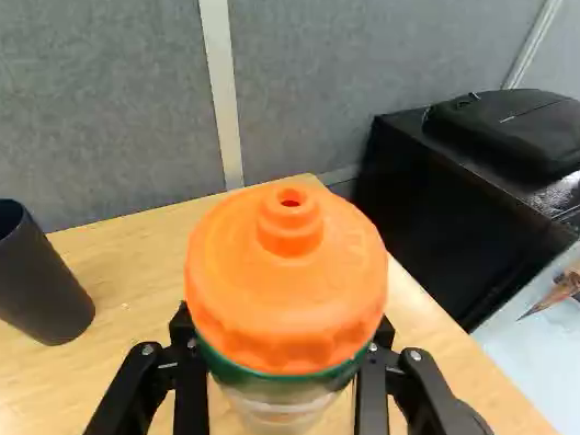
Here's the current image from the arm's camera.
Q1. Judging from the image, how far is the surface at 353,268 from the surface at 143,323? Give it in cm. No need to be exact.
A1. about 35 cm

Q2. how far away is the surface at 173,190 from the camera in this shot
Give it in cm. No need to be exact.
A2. about 53 cm

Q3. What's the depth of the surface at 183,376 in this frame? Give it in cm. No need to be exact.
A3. about 10 cm

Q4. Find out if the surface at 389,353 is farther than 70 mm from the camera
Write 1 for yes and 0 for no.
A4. 1

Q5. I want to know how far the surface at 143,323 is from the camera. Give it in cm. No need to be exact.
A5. about 32 cm

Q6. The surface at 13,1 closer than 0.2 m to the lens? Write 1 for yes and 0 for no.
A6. 0

